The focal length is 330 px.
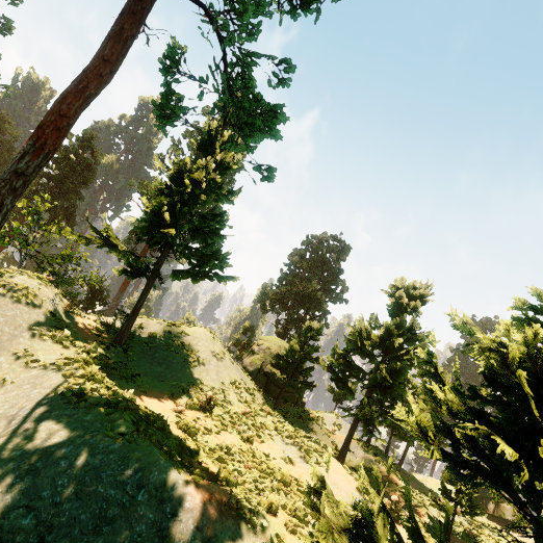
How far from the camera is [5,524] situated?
19.9 feet

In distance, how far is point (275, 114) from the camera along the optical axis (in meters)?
9.81

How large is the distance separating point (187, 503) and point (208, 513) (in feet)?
1.67

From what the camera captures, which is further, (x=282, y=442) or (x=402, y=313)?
(x=402, y=313)

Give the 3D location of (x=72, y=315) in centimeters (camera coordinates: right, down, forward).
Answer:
(-897, 203, 1480)

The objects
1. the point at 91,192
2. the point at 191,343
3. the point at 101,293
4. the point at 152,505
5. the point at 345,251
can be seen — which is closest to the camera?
the point at 152,505

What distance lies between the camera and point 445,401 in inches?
70.8

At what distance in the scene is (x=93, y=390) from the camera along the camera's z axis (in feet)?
30.3

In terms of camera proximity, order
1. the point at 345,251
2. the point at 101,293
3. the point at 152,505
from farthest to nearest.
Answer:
the point at 345,251 > the point at 101,293 > the point at 152,505

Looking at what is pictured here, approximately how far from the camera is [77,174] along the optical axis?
41.5 metres

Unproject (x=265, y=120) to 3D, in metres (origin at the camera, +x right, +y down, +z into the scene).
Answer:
(-0.18, -4.42, 10.16)

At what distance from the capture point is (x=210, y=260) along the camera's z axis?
53.3ft

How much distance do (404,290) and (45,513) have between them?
56.8 feet

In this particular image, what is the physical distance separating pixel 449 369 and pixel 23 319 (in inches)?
3016

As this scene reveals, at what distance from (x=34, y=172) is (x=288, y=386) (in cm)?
1713

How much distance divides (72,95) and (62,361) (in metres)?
8.11

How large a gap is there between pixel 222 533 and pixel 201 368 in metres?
10.0

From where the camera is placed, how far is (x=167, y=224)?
1430 centimetres

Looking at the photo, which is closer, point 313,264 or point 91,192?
point 313,264

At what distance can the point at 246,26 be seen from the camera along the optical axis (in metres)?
10.2

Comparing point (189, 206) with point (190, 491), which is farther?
point (189, 206)

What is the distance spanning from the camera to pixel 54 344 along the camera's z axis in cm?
1215

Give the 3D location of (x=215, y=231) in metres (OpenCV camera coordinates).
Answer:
(-2.74, -1.90, 16.49)
